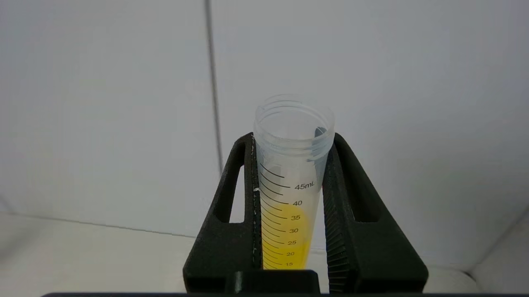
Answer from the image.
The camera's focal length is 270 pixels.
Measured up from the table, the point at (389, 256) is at 34.3 centimeters.
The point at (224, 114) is 25.3 centimeters above the table.
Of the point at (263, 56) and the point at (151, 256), the point at (151, 256) is lower.
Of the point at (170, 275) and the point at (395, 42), the point at (170, 275) is lower.
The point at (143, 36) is 33.4 centimeters above the table.
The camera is 40.7 centimeters above the table.
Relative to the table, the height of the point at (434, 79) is 31.2 centimeters.
